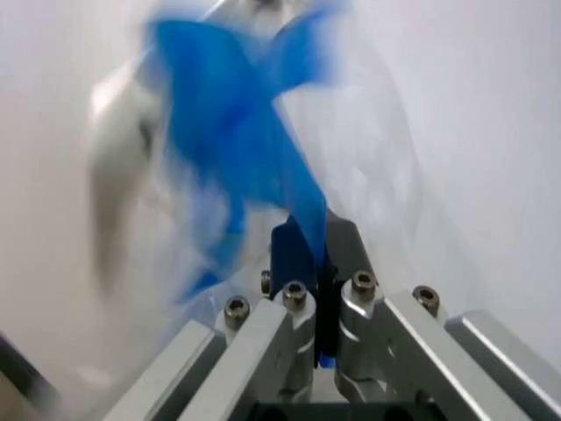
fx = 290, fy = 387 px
<question>Say the depth of the surface at (439, 245). Report lengths in inches.</question>
<answer>8.9 in</answer>
<question>The surface at (70, 335) vs the surface at (380, 170): is the first one nearer the camera?</question>
<answer>no</answer>
<question>what is distance between the surface at (70, 335) and the surface at (32, 183)
Report lengths in inches.</question>
<answer>7.2 in</answer>
<question>I'd like the distance from the camera to the surface at (379, 39). Report lengths in inches.</question>
<answer>9.0 in</answer>
<question>Give me the depth of the surface at (519, 57). Report lengths in inches.</question>
<answer>7.7 in</answer>
